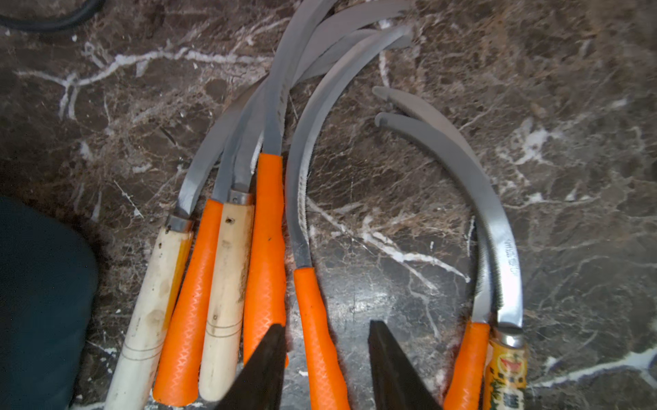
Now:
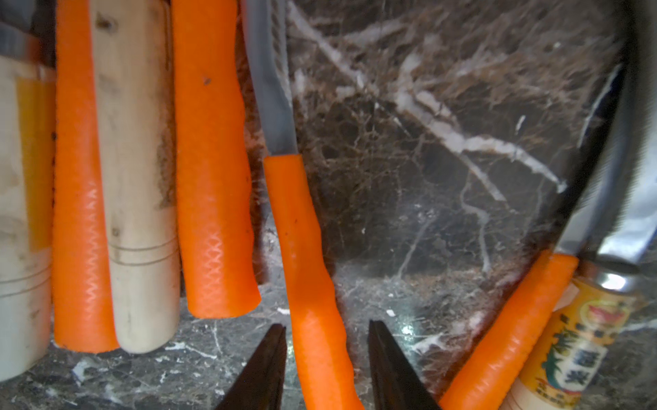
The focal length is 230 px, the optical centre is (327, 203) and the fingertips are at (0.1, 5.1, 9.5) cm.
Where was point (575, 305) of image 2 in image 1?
[494, 359]
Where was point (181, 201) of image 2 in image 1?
[248, 297]
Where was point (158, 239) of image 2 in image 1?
[235, 320]
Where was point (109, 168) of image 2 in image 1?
[218, 283]
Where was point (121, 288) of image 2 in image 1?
[211, 352]
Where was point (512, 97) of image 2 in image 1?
[423, 232]
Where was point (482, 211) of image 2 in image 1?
[424, 295]
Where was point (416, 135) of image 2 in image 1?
[376, 253]
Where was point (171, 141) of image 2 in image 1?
[247, 266]
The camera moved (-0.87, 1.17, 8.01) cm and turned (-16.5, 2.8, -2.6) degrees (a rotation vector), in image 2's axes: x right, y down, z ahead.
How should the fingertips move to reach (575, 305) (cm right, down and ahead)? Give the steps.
In image 1: (494, 359)
Lens distortion: small
Corrected for the turn = (494, 359) rotated by (16.5, -2.8, 2.6) degrees = (452, 279)
Parallax in x = 452 - 575 = -123 px
Pixels from centre = 452 - 327 = 125 px
Depth = (focal length * move right - pixels from centre * move ahead) / parallax = (230 * (-0.87) - 125 * 8.01) / (-123) = (-200.1 - 1001.25) / (-123) = -1201.35 / (-123) = 9.8 cm
Right of the camera ~ 10.5 cm
Down from the camera ~ 4.1 cm
From the fingertips = (right, down, depth) - fingertips = (10.5, 4.1, 9.8) - (0.1, 5.1, 9.5) = (10.4, -1.0, 0.3) cm
Between the fingers? no
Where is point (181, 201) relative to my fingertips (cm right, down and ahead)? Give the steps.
In image 1: (248, 297)
Lens distortion: small
Corrected for the turn = (248, 297) rotated by (16.5, -2.8, 2.6) degrees = (239, 223)
Parallax in x = 239 - 181 = 58 px
Pixels from centre = 239 - 327 = -88 px
Depth = (focal length * move right - pixels from centre * move ahead) / parallax = (230 * (-0.87) - (-88) * 8.01) / 58 = (-200.1 - (-704.88)) / 58 = 504.78 / 58 = 8.7 cm
Right of the camera = (x - centre x) * depth / focal length = (181 - 327) * 8.7 / 230 = -5.5 cm
Down from the camera = (y - centre y) * depth / focal length = (201 - 203) * 8.7 / 230 = -0.1 cm
From the fingertips = (right, down, depth) - fingertips = (-5.5, -0.1, 8.7) - (0.1, 5.1, 9.5) = (-5.6, -5.2, -0.8) cm
Between the fingers? no
